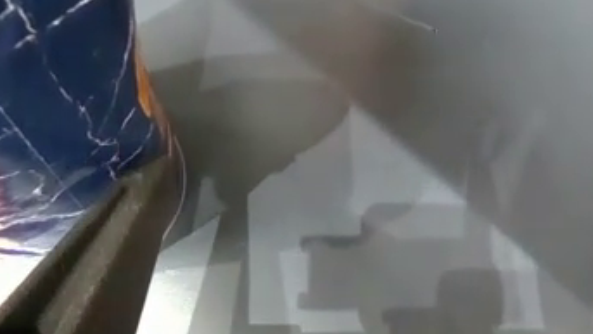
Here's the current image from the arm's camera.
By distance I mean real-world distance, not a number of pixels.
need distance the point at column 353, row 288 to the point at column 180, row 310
around 61 mm

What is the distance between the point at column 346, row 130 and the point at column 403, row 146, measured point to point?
around 23 mm

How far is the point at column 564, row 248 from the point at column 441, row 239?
around 47 mm

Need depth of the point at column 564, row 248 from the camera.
around 200 mm

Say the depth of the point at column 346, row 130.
around 215 mm

